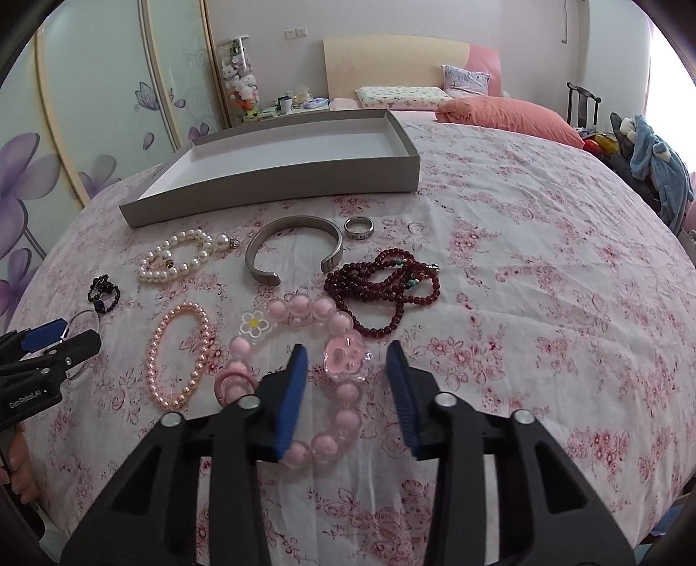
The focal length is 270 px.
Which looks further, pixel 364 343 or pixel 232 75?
pixel 232 75

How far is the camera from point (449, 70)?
1491 millimetres

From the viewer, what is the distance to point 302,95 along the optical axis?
168.8 centimetres

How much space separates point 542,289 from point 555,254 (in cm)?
4.9

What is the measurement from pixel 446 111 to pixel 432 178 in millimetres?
1287

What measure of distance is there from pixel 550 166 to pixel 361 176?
30.2 cm

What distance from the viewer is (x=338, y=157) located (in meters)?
0.285

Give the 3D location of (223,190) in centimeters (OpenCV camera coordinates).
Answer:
(-11.3, -8.4, 21.6)

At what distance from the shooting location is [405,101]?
56.59 inches

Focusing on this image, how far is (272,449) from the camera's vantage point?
61 mm

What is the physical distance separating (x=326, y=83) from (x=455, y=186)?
6.939ft

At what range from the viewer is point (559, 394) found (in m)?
0.100

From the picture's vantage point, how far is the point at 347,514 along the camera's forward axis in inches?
3.13

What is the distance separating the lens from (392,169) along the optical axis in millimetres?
206

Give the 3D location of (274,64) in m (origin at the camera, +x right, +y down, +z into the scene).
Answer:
(-0.579, -1.734, 1.544)

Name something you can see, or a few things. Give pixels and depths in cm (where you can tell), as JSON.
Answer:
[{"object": "floral bedspread", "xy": [543, 278], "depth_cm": 15.0}, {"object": "pink bubble-bead bracelet", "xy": [322, 361]}]

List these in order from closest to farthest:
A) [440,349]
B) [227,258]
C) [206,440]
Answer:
[206,440], [440,349], [227,258]

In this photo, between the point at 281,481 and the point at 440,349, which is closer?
the point at 281,481
